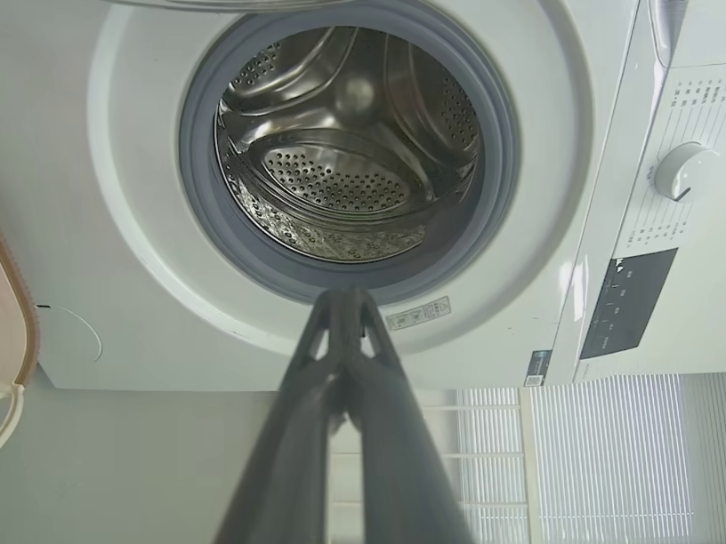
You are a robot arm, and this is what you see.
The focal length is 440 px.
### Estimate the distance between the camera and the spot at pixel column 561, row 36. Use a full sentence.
The spot at pixel column 561, row 36 has a depth from the camera of 356 mm.

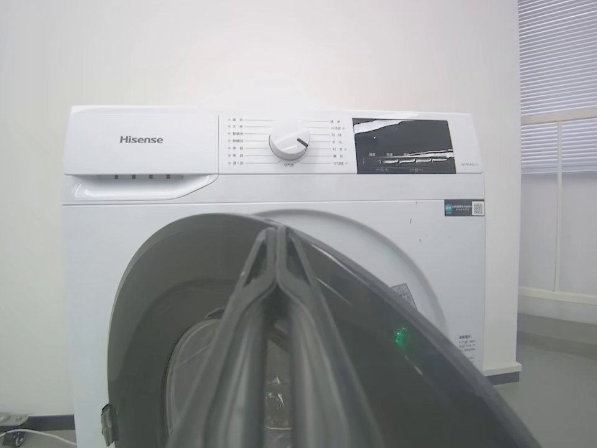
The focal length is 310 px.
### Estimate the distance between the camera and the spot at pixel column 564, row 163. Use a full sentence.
The spot at pixel column 564, row 163 has a depth from the camera of 1568 mm.

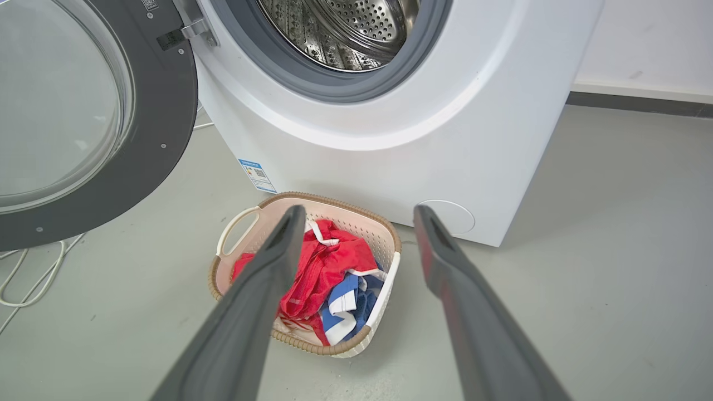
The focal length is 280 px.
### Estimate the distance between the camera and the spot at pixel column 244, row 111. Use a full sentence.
The spot at pixel column 244, row 111 has a depth from the camera of 516 mm.

